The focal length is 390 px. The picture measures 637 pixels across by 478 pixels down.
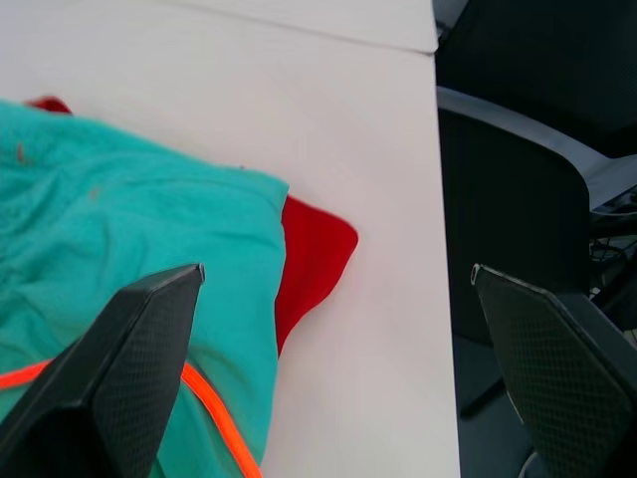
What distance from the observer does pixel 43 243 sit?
0.188 m

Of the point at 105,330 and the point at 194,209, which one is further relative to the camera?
the point at 194,209

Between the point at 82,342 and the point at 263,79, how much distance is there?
25.9cm

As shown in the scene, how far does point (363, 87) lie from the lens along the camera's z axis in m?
0.302

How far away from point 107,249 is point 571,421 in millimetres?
194

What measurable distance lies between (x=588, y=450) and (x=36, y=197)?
24.1 centimetres

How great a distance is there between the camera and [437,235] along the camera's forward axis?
0.252 metres

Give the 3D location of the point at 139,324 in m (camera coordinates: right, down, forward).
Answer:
(-0.032, 0.016, 0.070)

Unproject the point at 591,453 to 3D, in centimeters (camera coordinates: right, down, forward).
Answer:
(4.5, 3.6, 6.4)

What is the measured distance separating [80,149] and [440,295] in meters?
0.225

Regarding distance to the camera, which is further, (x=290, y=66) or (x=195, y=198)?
(x=290, y=66)

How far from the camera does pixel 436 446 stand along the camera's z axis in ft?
0.646

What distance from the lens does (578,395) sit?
0.067m

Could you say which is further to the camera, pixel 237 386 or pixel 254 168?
pixel 254 168

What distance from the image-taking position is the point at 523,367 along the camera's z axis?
84 mm

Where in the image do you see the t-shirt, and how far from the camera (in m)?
[310, 250], 0.222 m

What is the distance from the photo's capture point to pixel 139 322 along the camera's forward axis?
0.229 feet

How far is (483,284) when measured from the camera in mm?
106
